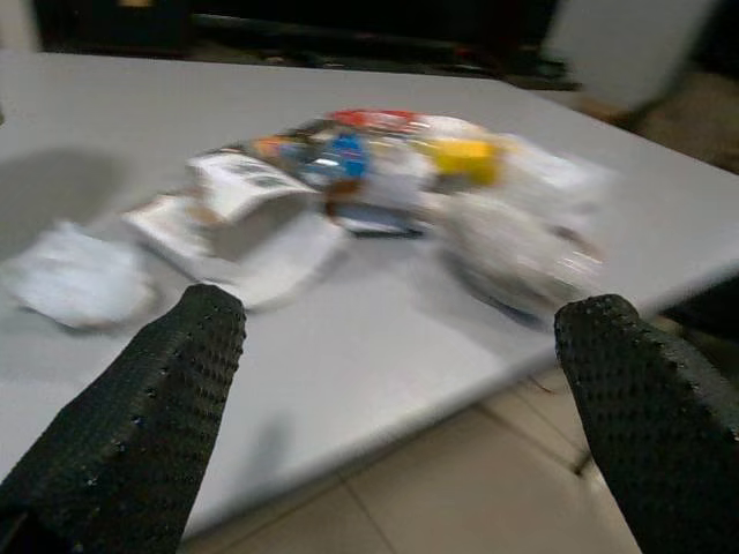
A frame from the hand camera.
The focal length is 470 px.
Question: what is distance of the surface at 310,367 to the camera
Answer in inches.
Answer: 9.6

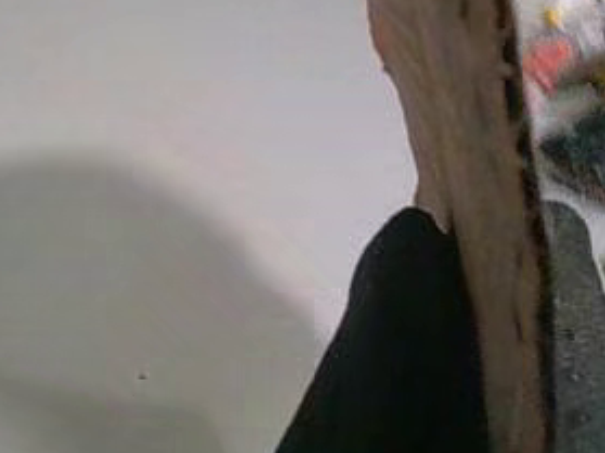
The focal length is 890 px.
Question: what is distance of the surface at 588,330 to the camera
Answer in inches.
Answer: 2.8

